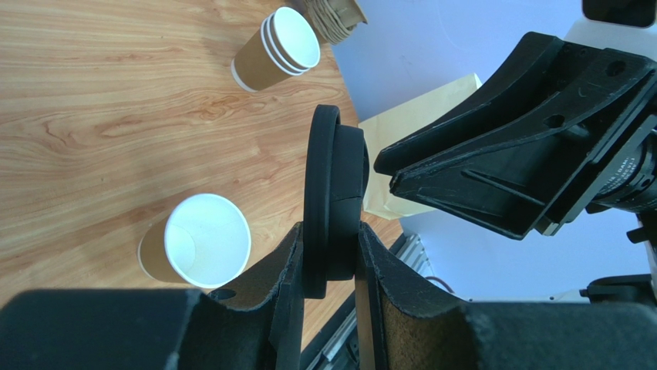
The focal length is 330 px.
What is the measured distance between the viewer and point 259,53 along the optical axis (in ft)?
1.515

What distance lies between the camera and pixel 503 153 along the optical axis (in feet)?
0.546

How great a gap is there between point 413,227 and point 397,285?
82.0cm

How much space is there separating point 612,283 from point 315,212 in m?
0.505

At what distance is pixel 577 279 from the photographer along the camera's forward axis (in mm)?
719

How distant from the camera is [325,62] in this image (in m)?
0.743

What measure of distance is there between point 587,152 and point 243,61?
451 millimetres

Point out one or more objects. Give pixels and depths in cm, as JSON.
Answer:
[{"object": "black lid", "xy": [335, 186], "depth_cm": 12.3}]

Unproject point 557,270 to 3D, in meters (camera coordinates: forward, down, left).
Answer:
(0.732, 0.182, -0.497)

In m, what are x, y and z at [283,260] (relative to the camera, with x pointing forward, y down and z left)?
(0.099, 0.021, 0.015)

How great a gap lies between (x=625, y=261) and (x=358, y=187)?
0.806m

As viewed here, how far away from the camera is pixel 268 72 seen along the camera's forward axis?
0.478 meters

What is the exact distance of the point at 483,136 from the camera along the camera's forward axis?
0.165 m

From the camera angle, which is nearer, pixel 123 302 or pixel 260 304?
pixel 123 302

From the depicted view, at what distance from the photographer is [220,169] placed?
1.479 ft

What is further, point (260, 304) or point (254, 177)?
point (254, 177)

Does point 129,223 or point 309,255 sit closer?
point 309,255

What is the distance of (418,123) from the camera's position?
2.198 ft
